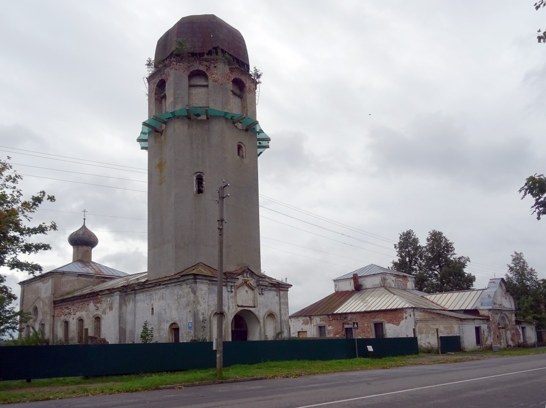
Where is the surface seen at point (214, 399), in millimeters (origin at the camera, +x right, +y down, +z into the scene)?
(-1486, 4955, 12758)

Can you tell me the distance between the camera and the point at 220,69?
28953 mm

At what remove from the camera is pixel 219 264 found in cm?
1978

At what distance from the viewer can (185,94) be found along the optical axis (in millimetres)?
28484

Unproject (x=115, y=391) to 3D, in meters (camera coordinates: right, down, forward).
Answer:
(-5.07, 6.04, 16.22)

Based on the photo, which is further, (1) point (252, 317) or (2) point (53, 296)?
(2) point (53, 296)

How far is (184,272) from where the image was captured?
83.3 feet

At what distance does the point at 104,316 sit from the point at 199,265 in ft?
24.8

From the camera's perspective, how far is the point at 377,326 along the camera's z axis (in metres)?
38.2

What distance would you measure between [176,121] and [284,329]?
13107 millimetres

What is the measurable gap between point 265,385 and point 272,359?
8.51 m

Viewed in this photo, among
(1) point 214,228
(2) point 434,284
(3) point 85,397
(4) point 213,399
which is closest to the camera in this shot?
(4) point 213,399

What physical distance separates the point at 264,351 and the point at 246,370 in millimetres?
3067

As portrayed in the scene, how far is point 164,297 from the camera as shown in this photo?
25219mm

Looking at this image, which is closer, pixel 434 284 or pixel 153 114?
pixel 153 114

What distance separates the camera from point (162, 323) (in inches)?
983

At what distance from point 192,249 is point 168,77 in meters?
10.1

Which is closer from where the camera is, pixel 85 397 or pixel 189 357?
pixel 85 397

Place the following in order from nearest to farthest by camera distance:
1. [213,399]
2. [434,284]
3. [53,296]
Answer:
[213,399] < [53,296] < [434,284]

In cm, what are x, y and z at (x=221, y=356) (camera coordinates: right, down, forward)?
(-193, 575, 1897)

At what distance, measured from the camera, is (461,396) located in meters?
11.5

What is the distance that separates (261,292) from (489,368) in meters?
11.8

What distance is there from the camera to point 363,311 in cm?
3922
